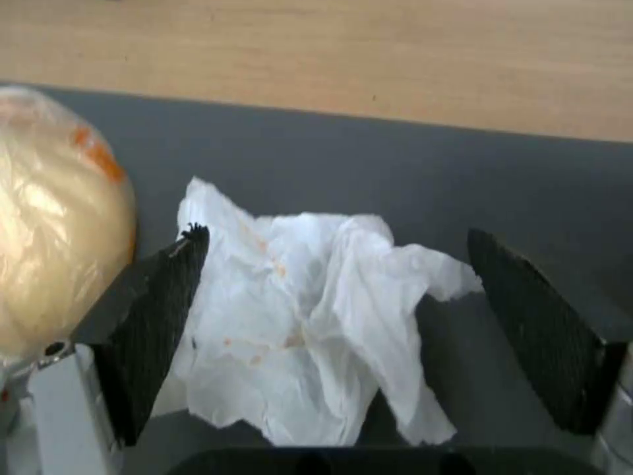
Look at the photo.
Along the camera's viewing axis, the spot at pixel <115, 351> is 7 centimeters out.
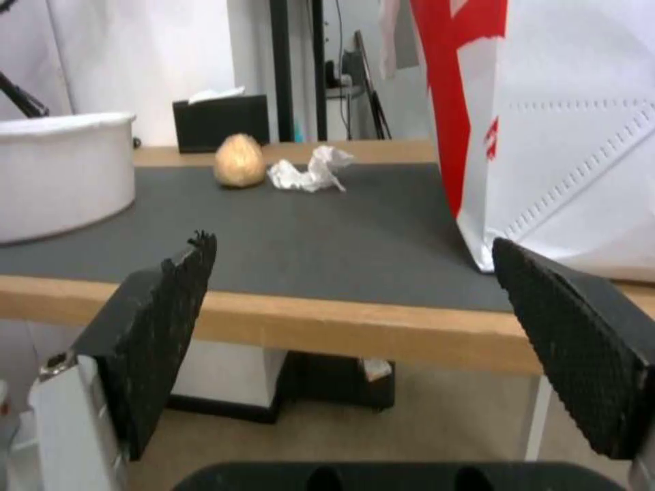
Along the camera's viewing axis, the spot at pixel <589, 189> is 23 centimeters out.
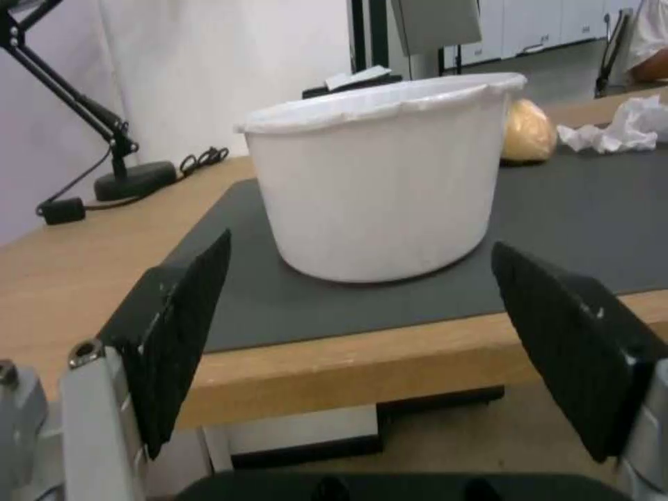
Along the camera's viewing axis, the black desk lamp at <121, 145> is 62 centimeters out.
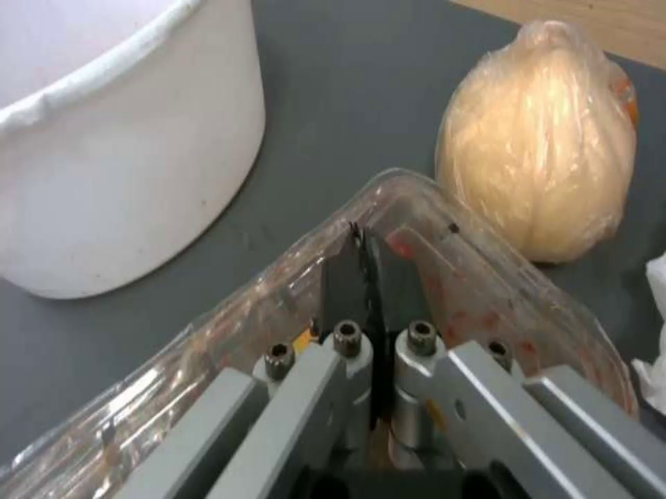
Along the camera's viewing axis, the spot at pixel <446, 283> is 15 centimeters out.
